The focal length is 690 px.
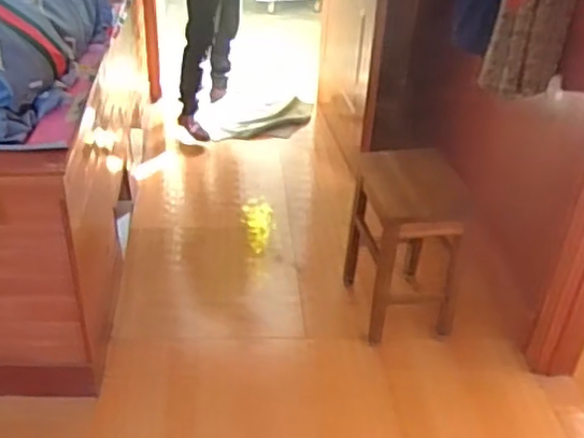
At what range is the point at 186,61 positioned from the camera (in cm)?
274.6

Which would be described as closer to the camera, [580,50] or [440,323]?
[580,50]

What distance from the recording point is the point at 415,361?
6.279 feet

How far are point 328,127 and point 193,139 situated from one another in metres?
0.56

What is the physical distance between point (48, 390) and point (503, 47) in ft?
4.67

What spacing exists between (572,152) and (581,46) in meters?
0.27

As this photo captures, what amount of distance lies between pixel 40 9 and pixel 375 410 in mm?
1293

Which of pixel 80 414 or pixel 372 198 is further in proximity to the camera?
pixel 372 198

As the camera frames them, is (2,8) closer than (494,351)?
Yes

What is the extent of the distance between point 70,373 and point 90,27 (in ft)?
3.05

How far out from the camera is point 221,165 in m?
2.90

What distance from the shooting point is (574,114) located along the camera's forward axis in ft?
6.05

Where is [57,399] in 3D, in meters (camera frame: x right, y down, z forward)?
(-0.606, 0.469, 1.697)

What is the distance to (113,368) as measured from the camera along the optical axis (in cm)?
182.8

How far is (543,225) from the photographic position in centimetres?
196.3

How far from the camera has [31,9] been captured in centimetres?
159.5

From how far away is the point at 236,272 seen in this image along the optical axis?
2.40 m

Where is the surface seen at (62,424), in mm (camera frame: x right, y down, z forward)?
(-577, 520, 1653)

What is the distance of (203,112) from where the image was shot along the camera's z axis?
9.353 feet

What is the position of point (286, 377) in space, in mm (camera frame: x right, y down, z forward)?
(-20, 424, 1859)

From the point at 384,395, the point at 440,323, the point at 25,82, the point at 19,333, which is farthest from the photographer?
the point at 440,323

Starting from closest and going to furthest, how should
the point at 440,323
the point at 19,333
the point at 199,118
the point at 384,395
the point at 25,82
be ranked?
the point at 25,82, the point at 19,333, the point at 384,395, the point at 440,323, the point at 199,118

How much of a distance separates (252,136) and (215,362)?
4.045 feet
